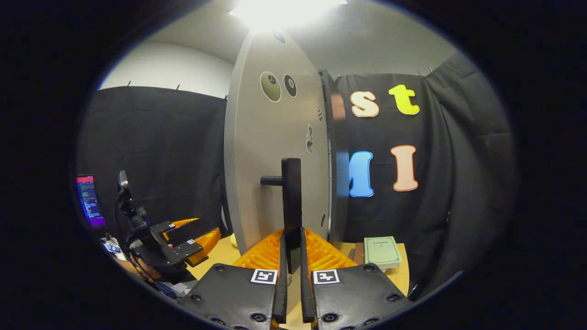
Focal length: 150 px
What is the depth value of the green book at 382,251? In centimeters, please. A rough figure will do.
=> 47 cm
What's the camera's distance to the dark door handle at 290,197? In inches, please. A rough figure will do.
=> 5 in
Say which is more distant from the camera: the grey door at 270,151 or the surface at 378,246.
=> the surface at 378,246
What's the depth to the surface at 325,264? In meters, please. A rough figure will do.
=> 0.08 m
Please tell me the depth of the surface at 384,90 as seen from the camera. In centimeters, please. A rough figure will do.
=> 72 cm
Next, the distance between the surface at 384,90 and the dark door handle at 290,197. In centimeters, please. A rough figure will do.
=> 108 cm
